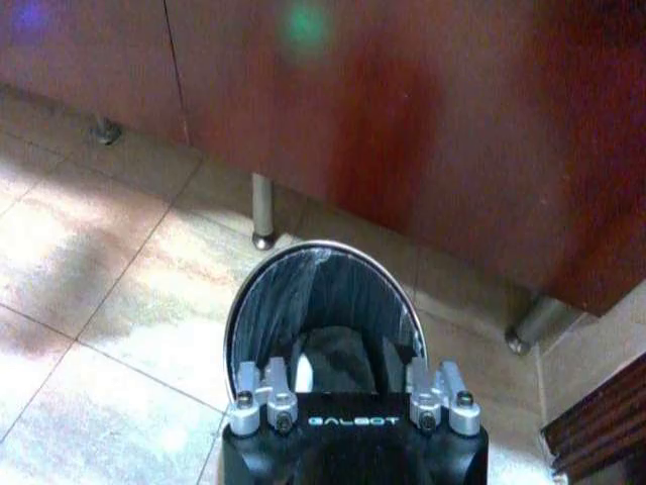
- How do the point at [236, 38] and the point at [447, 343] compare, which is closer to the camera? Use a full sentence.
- In the depth comparison of the point at [236, 38] and the point at [447, 343], the closer one is the point at [236, 38].
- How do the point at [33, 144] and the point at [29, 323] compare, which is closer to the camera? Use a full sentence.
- In the depth comparison of the point at [33, 144] and the point at [29, 323], the closer one is the point at [29, 323].
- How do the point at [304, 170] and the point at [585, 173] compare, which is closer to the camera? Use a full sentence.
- In the depth comparison of the point at [304, 170] and the point at [585, 173], the closer one is the point at [585, 173].
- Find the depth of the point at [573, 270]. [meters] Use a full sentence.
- The camera sees the point at [573, 270] at a depth of 0.515 m.
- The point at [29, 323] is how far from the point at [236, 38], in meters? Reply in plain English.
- Straight-line distance, the point at [236, 38] to the point at [29, 323]: 0.559 m.
